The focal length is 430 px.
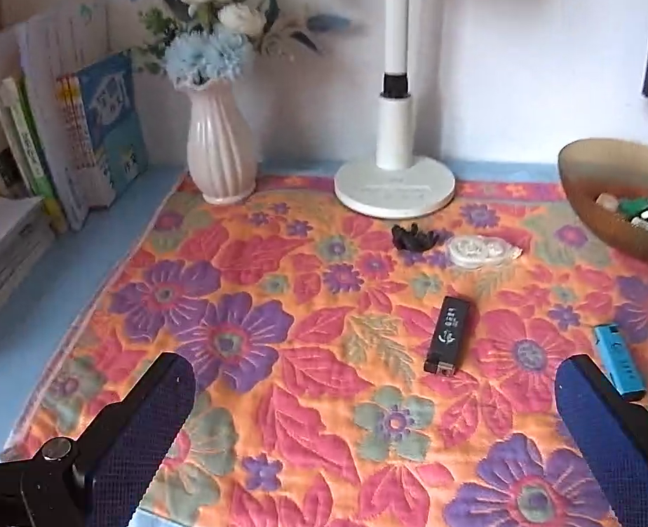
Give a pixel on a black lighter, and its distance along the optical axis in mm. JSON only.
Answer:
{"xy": [450, 334], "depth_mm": 337}

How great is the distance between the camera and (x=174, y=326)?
37.8 centimetres

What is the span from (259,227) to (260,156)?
0.222 meters

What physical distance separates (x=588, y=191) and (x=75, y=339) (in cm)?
63.9

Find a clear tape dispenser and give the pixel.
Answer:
[479, 248]

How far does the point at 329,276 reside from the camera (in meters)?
0.427

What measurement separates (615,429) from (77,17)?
0.703m

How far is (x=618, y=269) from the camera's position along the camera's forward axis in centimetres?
39.0

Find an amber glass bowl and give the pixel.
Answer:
(590, 184)

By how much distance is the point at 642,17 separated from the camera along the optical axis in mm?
442

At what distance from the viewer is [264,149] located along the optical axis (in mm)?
669

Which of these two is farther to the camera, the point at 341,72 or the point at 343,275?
the point at 341,72

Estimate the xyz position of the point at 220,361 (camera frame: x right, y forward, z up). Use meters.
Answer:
(-0.086, 0.344, -0.081)

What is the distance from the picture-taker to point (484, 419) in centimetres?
28.1

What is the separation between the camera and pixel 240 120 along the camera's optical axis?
0.519 meters

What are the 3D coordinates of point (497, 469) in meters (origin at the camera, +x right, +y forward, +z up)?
(0.111, 0.247, -0.140)

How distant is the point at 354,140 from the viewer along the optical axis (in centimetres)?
64.2

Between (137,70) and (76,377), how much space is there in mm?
496

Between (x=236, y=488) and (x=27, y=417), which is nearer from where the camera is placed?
(x=236, y=488)

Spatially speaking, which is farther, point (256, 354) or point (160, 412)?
point (256, 354)

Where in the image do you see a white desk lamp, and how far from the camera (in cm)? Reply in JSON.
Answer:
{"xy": [395, 188], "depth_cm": 53.0}

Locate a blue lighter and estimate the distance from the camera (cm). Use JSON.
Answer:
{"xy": [619, 361], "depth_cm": 28.7}
